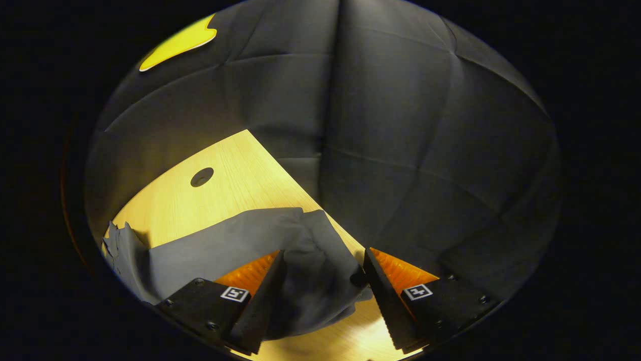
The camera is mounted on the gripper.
measured depth of the spot at (205, 107) (centimetres) ... 23.2
farther target (the spot at (370, 117), the spot at (222, 248)) ... spot at (370, 117)
the spot at (370, 117) distance from the spot at (205, 107) (centimetres) ... 37.3
depth to the spot at (240, 203) (centimetres) ... 20.7
distance the spot at (282, 205) to the spot at (222, 248) (centimetres) ... 10.1
